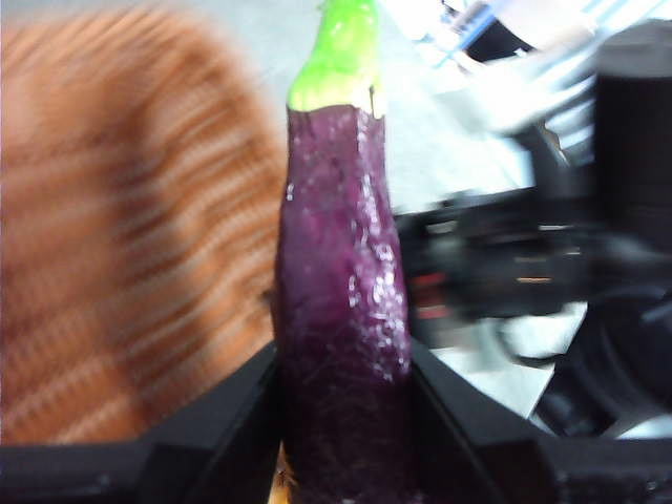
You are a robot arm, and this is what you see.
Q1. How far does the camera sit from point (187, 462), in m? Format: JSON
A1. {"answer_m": 0.067}

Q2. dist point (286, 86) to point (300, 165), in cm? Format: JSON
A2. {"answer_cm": 49.8}

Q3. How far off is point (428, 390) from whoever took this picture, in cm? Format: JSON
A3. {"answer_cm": 9.9}

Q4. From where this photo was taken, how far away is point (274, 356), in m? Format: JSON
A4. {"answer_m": 0.115}

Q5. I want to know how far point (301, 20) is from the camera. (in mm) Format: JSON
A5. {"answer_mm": 666}

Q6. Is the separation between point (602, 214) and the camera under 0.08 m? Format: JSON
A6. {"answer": false}

